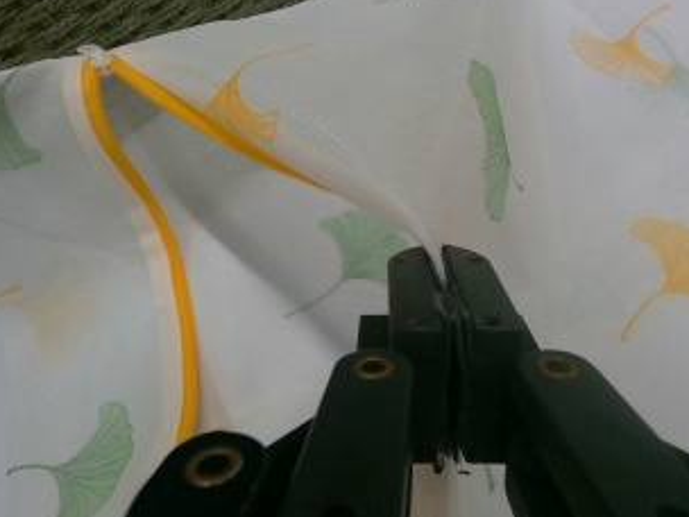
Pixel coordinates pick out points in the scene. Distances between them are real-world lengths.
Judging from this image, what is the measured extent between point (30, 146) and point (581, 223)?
230 mm

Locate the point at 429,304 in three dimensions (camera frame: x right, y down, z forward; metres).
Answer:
(0.015, 0.008, 0.087)

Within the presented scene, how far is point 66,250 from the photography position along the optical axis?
258 millimetres

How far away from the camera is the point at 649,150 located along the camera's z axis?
0.666ft

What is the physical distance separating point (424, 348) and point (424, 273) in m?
0.026

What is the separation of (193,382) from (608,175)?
0.637 ft

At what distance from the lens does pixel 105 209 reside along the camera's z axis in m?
0.246

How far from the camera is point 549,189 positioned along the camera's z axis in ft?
0.677

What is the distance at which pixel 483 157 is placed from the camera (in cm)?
22.0

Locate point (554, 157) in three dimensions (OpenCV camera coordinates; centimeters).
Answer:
(9.4, -4.5, 21.3)

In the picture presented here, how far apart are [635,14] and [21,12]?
0.299m

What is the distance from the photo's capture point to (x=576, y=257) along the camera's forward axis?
0.188 m

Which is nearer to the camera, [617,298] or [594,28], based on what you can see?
[617,298]

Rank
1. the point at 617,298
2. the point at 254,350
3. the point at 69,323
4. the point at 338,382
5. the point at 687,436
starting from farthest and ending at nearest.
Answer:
the point at 69,323 > the point at 254,350 > the point at 617,298 > the point at 687,436 > the point at 338,382

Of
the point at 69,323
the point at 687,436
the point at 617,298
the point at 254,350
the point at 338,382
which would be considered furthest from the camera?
the point at 69,323

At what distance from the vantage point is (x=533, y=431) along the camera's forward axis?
63mm

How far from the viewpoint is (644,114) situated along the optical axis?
213 mm

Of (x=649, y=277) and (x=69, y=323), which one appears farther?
(x=69, y=323)

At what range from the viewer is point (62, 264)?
25.9 centimetres

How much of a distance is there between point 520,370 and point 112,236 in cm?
23.3

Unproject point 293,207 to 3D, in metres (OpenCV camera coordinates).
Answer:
(-0.023, -0.024, 0.237)

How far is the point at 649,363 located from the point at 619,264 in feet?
0.131

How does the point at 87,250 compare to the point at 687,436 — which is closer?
the point at 687,436
